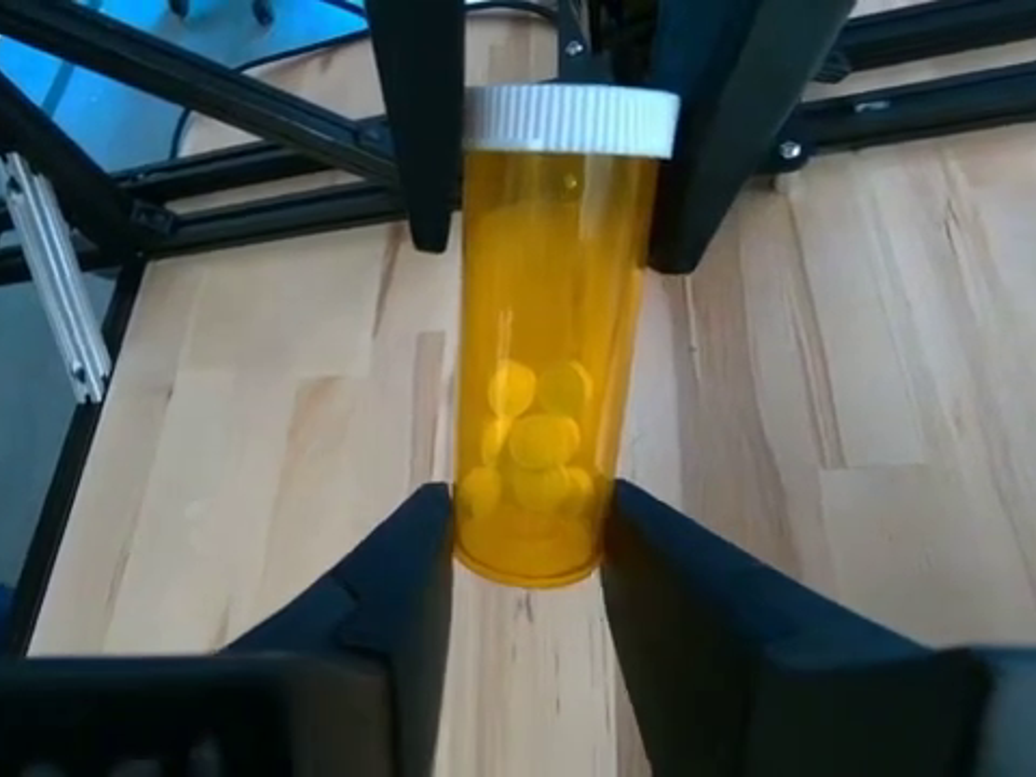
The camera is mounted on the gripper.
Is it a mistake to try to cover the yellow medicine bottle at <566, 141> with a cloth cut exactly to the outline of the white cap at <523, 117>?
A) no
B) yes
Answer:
B)
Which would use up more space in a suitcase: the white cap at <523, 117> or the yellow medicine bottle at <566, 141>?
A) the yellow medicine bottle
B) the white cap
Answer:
A)
